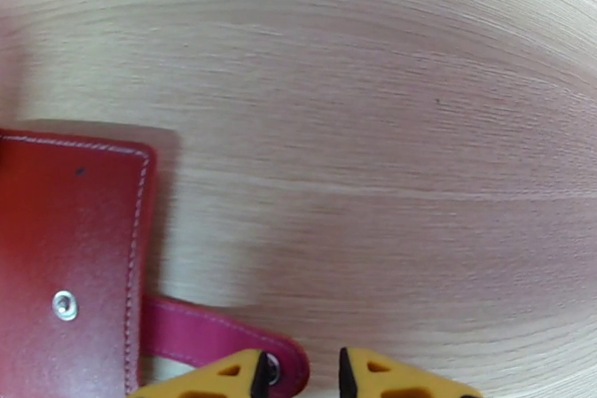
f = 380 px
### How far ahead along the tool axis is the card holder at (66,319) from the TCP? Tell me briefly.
About 0.2 inches.

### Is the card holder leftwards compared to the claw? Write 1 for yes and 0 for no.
1

